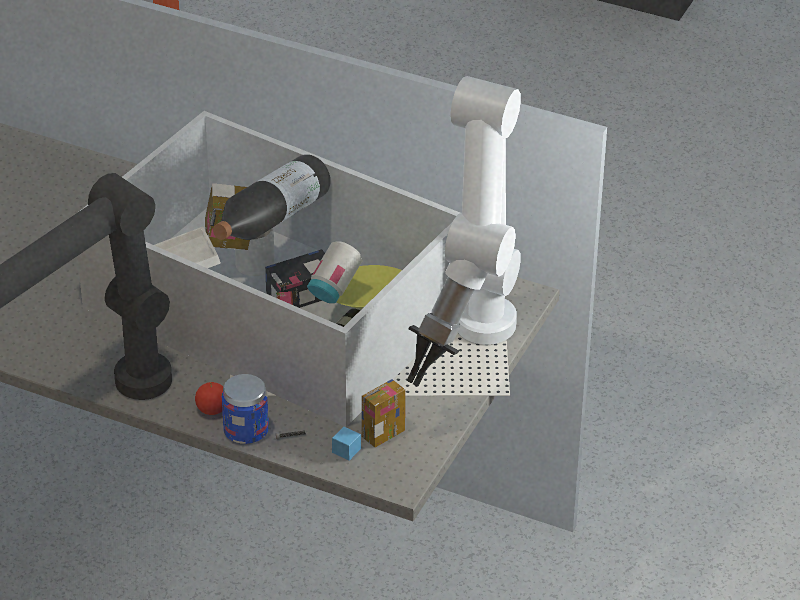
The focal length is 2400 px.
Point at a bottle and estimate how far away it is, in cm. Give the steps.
Pixel: (273, 198)
Edge pixels: (258, 180), (282, 221)
Size in the image = sqrt((282 - 258)^2 + (221 - 180)^2) = 48 px
Physical size: about 8.8 cm
Distance = focal length * physical size / size in the image = 2400 * 8.8 / 48 = 440.0 cm
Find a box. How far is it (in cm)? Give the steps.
Pixel: (383, 413)
Edge pixels: (384, 383), (384, 441)
Size in the image = 441 - 383 = 58 px
Physical size: about 10.7 cm
Distance = focal length * physical size / size in the image = 2400 * 10.7 / 58 = 442.8 cm
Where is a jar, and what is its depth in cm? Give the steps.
Pixel: (334, 272)
Edge pixels: (318, 298), (350, 246)
Size in the image = sqrt((350 - 318)^2 + (298 - 246)^2) = 61 px
Physical size: about 11.1 cm
Distance = focal length * physical size / size in the image = 2400 * 11.1 / 61 = 436.7 cm
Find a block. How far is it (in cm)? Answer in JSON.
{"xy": [346, 443], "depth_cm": 419.2}
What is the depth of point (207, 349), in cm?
438.1
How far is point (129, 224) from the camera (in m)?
4.06
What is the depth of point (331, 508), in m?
5.25
